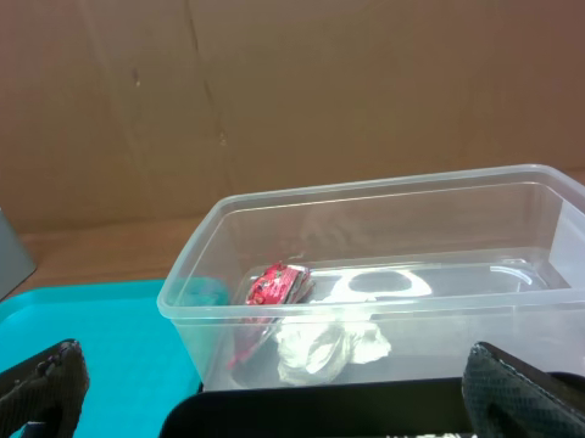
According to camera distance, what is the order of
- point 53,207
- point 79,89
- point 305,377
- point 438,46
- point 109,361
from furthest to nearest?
point 53,207
point 79,89
point 438,46
point 109,361
point 305,377

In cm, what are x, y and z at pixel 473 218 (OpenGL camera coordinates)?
(17.5, 0.1, -39.0)

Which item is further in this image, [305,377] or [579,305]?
[305,377]

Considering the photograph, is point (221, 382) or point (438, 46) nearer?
point (221, 382)

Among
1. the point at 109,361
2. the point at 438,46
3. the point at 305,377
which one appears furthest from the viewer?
the point at 438,46

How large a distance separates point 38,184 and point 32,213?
0.214 ft

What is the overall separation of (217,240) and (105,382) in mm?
162

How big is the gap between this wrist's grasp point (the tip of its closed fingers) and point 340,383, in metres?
0.193

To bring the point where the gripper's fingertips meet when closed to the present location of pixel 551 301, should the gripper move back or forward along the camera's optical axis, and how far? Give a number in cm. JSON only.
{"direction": "forward", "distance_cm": 12.2}

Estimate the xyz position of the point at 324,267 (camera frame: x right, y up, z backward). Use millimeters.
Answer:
(35, -53, -437)

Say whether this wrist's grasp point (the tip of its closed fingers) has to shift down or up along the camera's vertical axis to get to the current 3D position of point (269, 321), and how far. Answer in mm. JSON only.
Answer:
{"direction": "down", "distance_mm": 29}

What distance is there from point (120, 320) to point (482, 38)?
555 millimetres

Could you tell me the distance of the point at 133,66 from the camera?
55.0 cm

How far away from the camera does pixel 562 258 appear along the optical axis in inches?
13.25

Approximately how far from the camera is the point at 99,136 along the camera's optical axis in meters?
0.603

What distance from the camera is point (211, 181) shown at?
62.7 centimetres

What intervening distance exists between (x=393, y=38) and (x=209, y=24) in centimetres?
24.3

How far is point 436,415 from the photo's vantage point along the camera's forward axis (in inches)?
10.07

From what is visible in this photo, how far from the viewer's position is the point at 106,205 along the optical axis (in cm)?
66.1

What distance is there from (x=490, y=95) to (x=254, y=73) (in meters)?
0.321

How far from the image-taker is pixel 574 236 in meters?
0.317

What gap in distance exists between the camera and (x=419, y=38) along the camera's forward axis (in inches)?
20.20

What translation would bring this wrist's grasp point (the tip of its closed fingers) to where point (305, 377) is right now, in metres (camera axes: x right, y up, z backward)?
(0.013, -0.074, -0.174)

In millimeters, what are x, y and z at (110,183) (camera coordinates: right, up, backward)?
(-302, 60, -640)

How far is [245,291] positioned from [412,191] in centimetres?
19.7

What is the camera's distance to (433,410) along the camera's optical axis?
0.254 metres

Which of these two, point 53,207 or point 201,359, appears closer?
point 201,359
